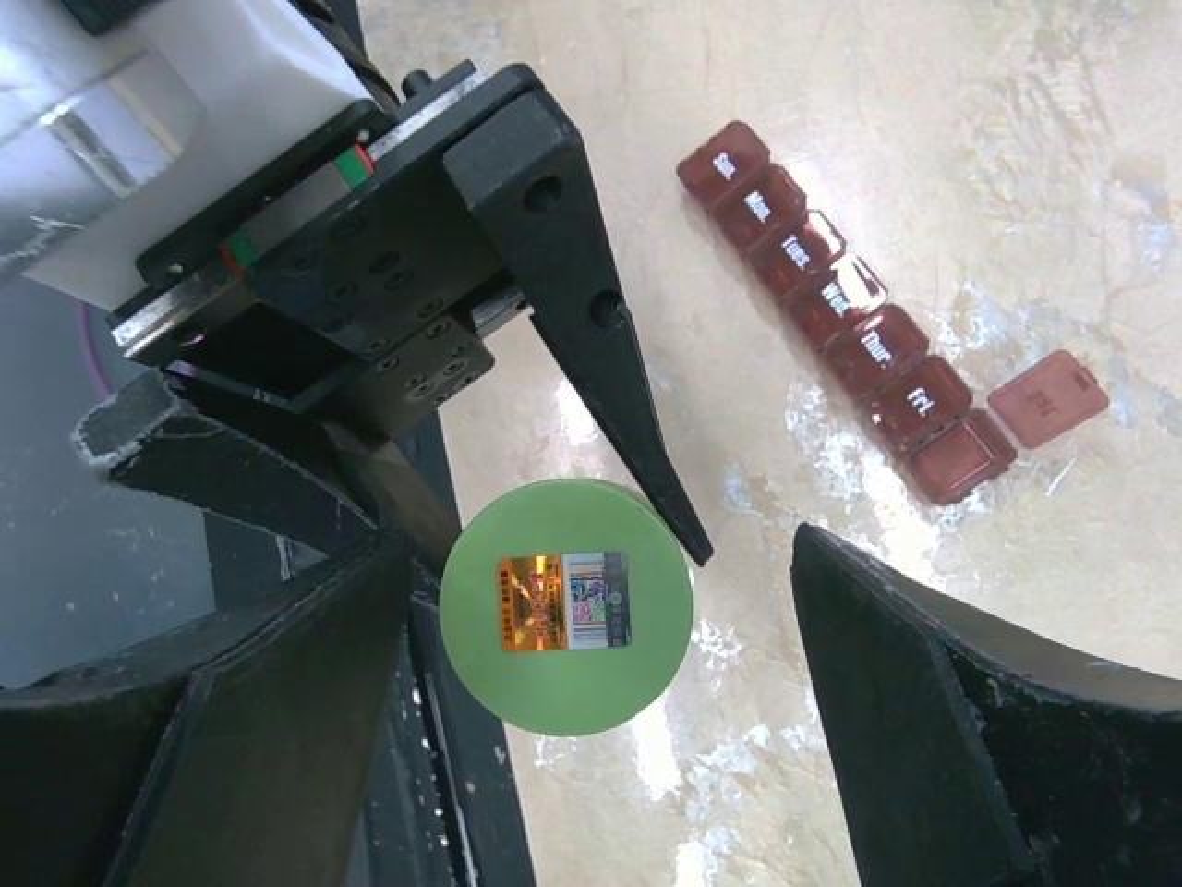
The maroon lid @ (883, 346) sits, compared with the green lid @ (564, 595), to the right in the photo.
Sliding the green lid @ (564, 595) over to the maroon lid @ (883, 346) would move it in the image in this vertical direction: up.
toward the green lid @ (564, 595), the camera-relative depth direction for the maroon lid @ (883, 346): closer
